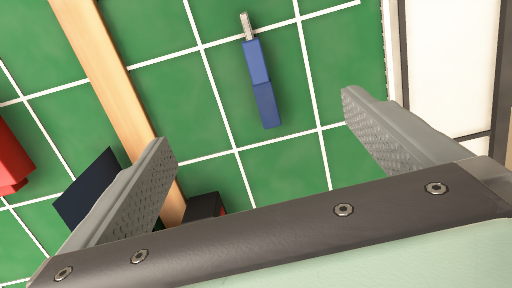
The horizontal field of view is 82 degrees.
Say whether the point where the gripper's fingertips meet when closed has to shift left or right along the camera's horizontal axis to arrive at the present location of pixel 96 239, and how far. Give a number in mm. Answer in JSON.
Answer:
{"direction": "left", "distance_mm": 56}

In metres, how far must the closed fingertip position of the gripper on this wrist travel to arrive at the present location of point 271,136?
0.156

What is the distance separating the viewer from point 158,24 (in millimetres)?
287

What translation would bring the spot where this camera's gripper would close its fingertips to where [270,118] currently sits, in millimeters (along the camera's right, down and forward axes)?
(16, -18, 124)

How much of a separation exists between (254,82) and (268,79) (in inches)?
0.56

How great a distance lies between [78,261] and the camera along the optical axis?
3.03 inches

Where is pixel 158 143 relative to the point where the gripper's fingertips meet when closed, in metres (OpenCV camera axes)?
(-0.058, 0.009, -0.009)

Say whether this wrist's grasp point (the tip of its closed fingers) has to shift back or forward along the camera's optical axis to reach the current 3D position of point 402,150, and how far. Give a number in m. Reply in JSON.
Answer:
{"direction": "back", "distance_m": 0.081}

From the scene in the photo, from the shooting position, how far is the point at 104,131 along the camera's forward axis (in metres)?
0.334

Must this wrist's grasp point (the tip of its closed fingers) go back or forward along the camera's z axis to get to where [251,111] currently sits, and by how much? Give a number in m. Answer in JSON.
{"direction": "forward", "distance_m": 0.142}

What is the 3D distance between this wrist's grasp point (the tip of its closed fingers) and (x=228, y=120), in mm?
150

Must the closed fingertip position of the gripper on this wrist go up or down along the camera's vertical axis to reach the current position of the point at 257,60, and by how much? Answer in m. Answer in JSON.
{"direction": "up", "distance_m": 0.072}

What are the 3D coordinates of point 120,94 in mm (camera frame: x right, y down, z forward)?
(-141, -52, 307)

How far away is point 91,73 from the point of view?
29.7 centimetres

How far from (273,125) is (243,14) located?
113 mm

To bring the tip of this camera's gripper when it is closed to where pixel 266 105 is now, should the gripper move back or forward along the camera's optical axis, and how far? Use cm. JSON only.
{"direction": "forward", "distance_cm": 11.8}

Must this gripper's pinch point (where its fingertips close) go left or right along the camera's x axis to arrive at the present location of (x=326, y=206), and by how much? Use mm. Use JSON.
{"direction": "right", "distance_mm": 17}

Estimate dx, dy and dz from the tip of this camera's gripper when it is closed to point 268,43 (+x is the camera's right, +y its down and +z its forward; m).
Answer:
(0.013, -0.093, 0.111)

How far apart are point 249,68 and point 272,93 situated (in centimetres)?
3.4

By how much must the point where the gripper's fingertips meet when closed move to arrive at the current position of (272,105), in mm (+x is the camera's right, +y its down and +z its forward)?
(17, -31, 118)
